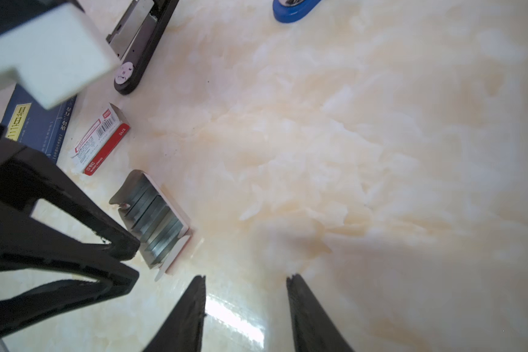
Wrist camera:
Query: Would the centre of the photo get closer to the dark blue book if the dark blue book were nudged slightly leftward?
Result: No.
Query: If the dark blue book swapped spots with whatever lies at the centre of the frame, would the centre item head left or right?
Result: Left.
